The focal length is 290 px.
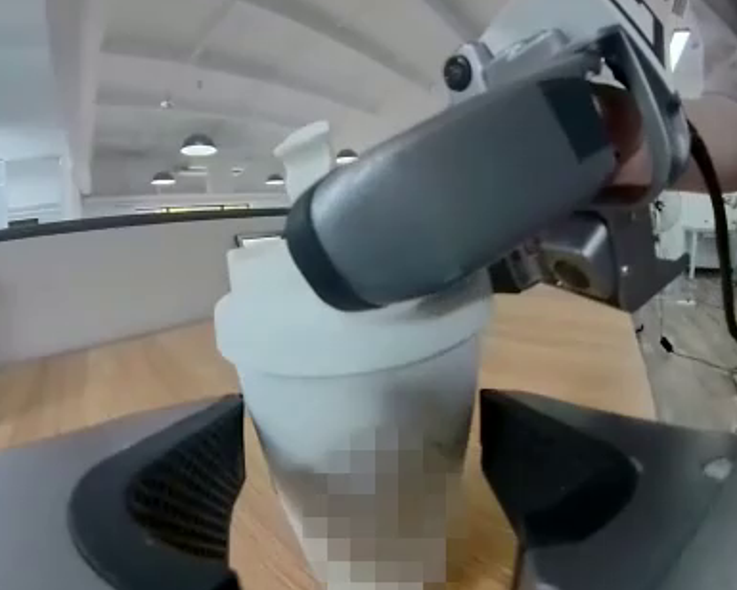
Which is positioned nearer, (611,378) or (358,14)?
(611,378)

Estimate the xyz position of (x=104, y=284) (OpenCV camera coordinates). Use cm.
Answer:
(-55.6, -0.8, 48.4)

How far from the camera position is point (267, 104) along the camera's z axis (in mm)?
4994

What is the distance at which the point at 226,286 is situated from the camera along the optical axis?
70.6 cm

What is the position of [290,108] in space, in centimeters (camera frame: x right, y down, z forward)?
(-172.6, -402.2, 536.1)

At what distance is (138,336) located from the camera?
0.540 metres

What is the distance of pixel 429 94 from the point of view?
5.322 meters

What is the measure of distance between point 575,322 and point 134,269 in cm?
90.9

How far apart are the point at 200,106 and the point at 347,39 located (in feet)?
10.447

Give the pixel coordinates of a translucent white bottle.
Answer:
(360, 433)

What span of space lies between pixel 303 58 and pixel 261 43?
79.5 centimetres

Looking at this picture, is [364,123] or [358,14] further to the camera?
[364,123]

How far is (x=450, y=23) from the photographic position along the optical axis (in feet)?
10.051

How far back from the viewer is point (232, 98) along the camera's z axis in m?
4.458

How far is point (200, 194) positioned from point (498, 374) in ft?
25.743

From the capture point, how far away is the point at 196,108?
14.609 feet

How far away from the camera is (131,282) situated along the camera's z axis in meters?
0.527
